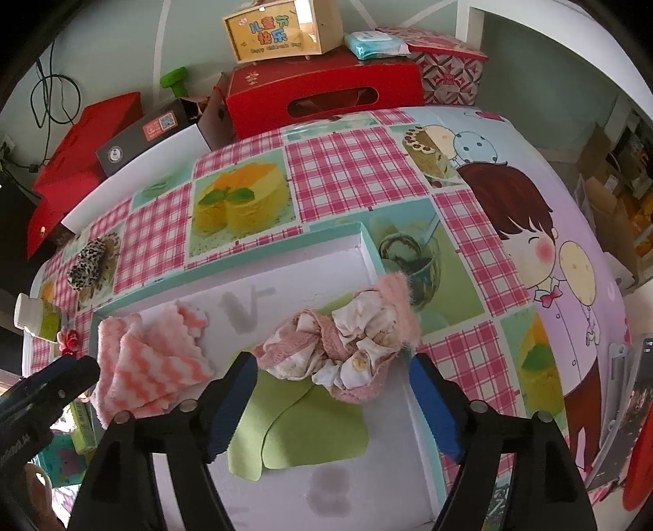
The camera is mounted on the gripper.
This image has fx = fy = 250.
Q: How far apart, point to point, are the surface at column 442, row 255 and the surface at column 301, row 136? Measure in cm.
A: 21
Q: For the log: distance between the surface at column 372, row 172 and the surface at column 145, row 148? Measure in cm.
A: 36
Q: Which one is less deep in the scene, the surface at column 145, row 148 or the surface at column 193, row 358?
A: surface at column 193, row 358
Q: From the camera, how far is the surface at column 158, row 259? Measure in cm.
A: 22
